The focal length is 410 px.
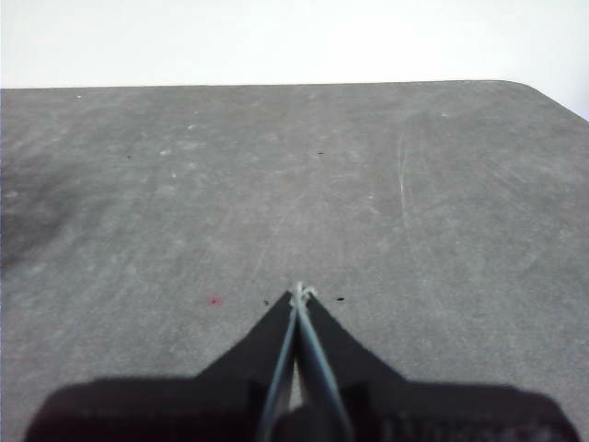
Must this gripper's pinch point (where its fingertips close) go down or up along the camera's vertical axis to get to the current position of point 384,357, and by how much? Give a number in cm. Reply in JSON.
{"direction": "down", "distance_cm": 5.9}

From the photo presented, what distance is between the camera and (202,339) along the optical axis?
26.8 centimetres

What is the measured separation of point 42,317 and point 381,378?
282 millimetres

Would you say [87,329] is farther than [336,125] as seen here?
No

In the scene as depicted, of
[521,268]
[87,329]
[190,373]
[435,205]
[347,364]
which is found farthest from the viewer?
[435,205]

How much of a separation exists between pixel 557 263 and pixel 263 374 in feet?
1.053

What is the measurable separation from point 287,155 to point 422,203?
0.572 feet

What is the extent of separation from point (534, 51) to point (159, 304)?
0.716 metres

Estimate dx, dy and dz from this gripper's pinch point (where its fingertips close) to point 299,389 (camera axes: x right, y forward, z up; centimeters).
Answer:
(-0.1, 10.4, -7.1)

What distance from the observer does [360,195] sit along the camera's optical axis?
41.5 centimetres

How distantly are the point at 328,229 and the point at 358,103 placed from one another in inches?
13.45

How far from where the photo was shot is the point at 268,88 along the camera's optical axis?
2.318 feet

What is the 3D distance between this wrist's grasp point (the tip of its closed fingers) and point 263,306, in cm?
16.5

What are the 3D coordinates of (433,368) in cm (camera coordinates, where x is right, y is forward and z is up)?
(7.8, 24.9, -8.9)

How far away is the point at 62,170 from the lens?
0.462 m

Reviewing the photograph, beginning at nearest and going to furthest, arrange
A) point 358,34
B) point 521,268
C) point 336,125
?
point 521,268 < point 336,125 < point 358,34

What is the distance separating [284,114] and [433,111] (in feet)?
0.711

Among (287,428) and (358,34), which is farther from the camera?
(358,34)

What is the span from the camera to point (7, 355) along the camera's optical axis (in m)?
0.257

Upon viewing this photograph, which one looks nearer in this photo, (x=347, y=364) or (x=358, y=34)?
(x=347, y=364)

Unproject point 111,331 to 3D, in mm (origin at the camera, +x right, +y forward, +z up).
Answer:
(-124, 273, -74)

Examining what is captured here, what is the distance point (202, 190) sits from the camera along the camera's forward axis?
426 mm

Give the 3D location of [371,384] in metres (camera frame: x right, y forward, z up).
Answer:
(0.010, 0.058, -0.023)

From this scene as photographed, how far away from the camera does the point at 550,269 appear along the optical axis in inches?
12.63

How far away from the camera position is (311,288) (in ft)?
0.998

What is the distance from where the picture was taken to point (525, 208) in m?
0.391

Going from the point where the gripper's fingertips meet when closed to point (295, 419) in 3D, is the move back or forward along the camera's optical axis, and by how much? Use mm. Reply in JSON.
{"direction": "back", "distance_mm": 39}
